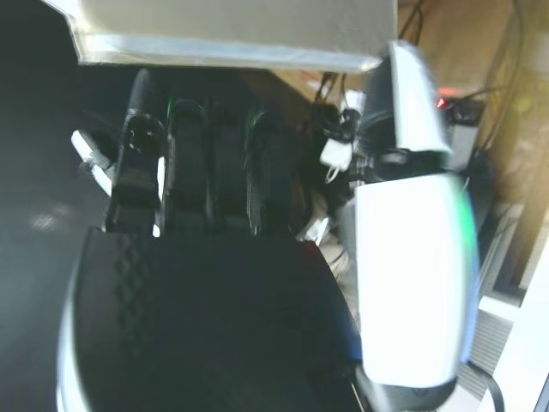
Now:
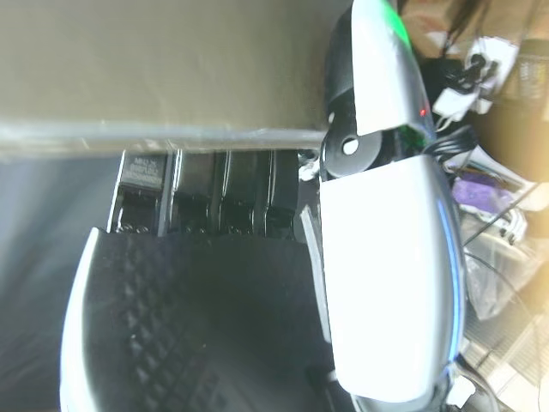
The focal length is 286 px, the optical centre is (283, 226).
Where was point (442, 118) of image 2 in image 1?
[330, 168]
